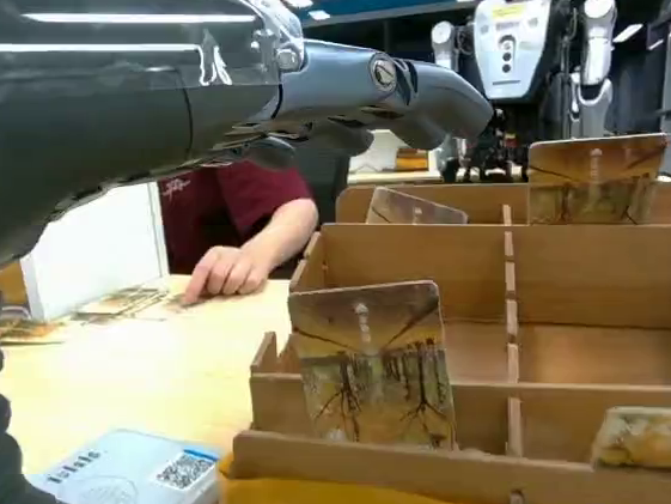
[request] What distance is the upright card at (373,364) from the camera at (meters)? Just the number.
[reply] 0.179
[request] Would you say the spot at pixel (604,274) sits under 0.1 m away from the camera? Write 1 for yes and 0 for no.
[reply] 0
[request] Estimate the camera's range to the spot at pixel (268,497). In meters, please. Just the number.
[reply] 0.170
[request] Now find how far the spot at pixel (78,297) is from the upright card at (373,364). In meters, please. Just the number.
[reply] 0.492
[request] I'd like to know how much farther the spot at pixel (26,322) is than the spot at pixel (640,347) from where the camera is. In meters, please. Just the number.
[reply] 0.301
